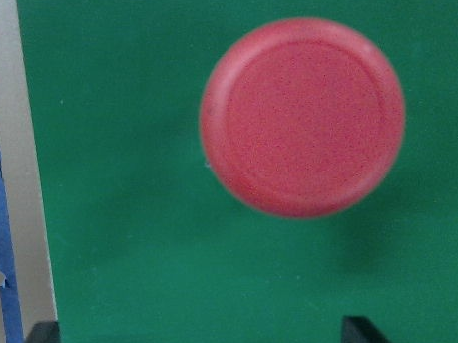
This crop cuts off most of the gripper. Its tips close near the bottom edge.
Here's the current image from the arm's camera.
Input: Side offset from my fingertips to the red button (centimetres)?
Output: right: 2.8 centimetres
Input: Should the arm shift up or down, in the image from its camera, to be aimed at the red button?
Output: up
